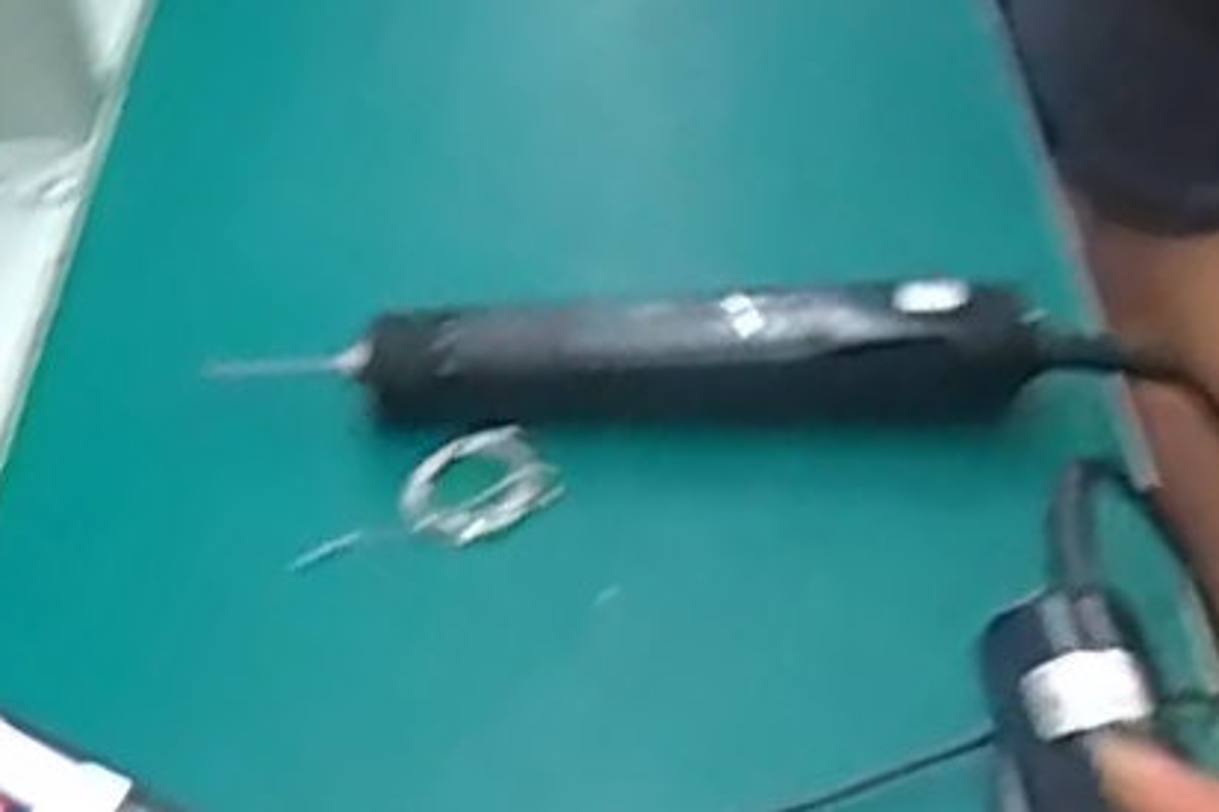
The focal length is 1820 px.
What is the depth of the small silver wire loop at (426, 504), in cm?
53.5
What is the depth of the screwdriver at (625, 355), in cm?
55.0
